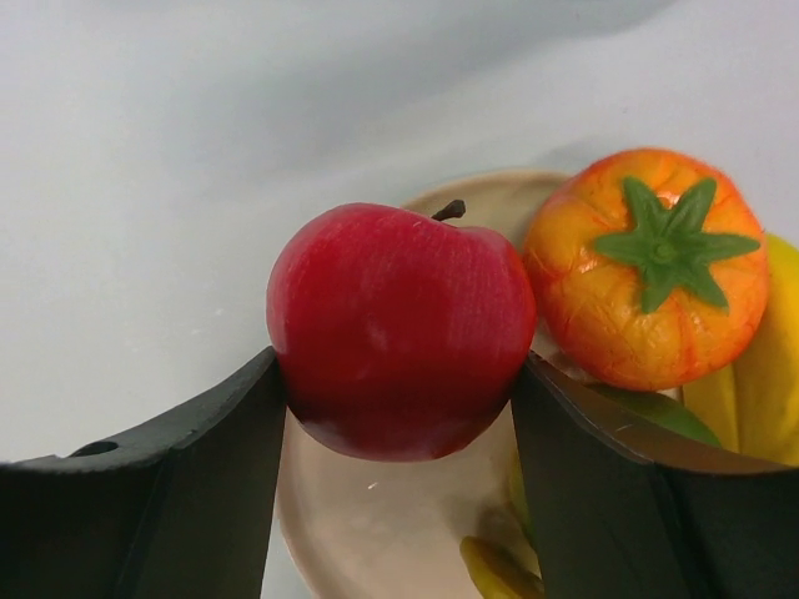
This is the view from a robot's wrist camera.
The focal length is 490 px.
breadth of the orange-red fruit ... 7 centimetres.
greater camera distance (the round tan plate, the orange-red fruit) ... The round tan plate.
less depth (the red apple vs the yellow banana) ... The red apple.
